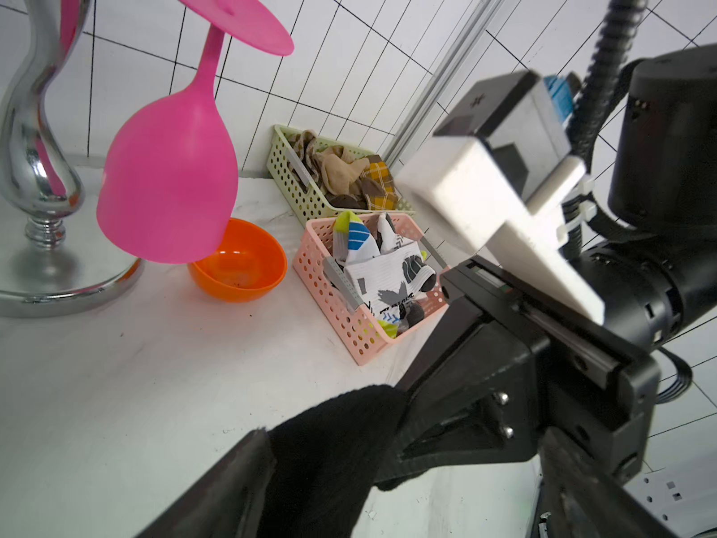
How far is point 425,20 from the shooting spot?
584 millimetres

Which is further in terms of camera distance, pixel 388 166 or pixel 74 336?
pixel 388 166

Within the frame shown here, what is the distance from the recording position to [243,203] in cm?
53.1

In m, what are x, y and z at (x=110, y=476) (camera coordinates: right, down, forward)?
(-0.188, 0.150, 0.256)

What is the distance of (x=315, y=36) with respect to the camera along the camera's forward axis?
1.635 feet

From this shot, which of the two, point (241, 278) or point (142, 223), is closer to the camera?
point (142, 223)

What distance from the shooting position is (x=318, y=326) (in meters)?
0.453

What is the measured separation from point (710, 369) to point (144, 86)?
98.8 centimetres

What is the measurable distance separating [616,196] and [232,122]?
0.563 metres

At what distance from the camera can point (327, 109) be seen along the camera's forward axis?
625 mm

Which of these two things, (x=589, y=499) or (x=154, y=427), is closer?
(x=589, y=499)

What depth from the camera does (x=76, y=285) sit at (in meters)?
0.309

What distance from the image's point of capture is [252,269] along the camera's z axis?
430 mm

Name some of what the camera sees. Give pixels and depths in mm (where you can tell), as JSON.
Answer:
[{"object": "chrome stand", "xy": [27, 140]}, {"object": "pink plastic wine glass", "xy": [166, 186]}, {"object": "orange bowl", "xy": [242, 275], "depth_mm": 421}]

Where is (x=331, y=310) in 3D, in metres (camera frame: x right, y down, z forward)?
(-0.036, 0.058, 0.457)

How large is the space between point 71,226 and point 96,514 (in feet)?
0.810

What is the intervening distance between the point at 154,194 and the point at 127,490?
0.703 feet

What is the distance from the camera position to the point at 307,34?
48.9 cm
